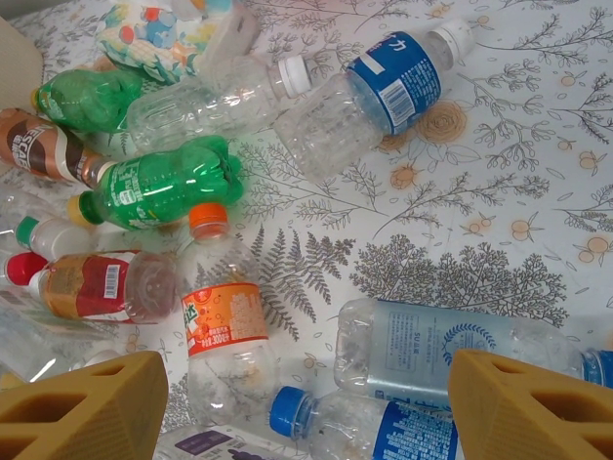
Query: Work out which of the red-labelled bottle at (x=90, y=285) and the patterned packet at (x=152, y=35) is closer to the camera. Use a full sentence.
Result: Of the two, the red-labelled bottle at (x=90, y=285) and the patterned packet at (x=152, y=35), the one nearest the camera is the red-labelled bottle.
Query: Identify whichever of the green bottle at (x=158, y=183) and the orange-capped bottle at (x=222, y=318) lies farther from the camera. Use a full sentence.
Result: Between the green bottle at (x=158, y=183) and the orange-capped bottle at (x=222, y=318), the one lying at greater depth is the green bottle.
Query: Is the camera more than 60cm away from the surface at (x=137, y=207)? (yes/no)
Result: no
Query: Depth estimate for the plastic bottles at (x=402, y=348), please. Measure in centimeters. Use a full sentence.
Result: The depth of the plastic bottles at (x=402, y=348) is 22.4cm.
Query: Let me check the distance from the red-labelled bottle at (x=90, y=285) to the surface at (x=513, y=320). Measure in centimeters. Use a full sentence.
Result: Measured point to point, the red-labelled bottle at (x=90, y=285) and the surface at (x=513, y=320) are 29.4cm apart.
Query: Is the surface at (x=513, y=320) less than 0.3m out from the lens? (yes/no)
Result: yes
